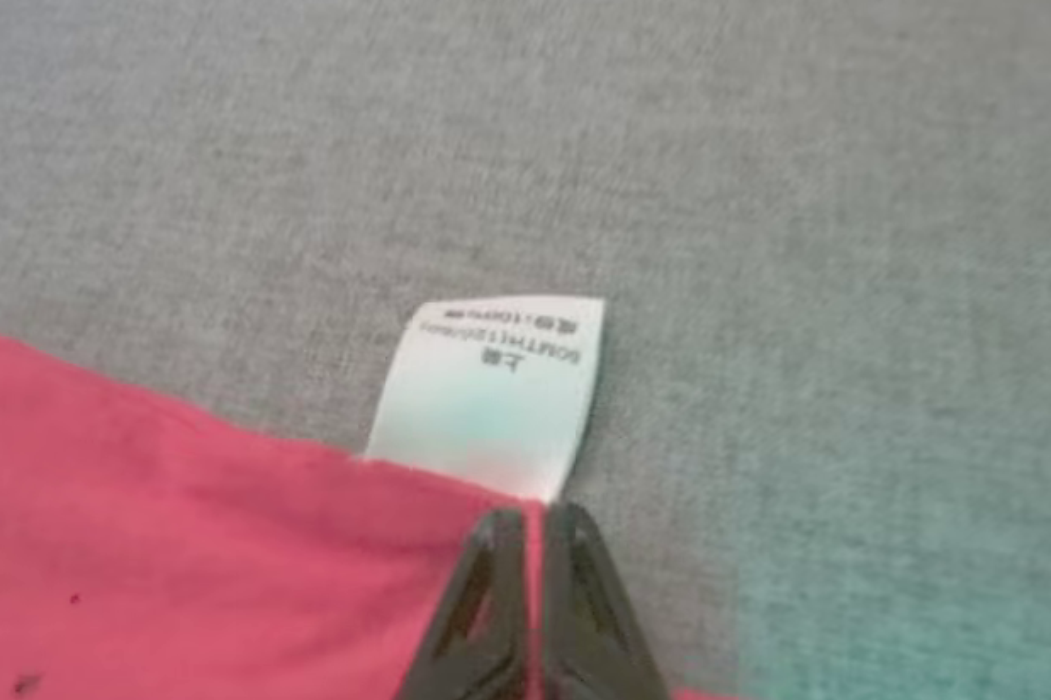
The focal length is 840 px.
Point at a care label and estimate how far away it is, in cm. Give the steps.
Location: (491, 393)
Edge pixels: (394, 355), (591, 406)
Span in the image = sqrt((591 - 394)^2 + (406 - 355)^2) = 203 px
Actual span: about 2.8 cm
Depth = focal length * actual span / span in the image = 840 * 2.8 / 203 = 11.6 cm
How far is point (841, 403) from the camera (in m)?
0.109
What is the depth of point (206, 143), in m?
0.143
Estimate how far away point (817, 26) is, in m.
0.140
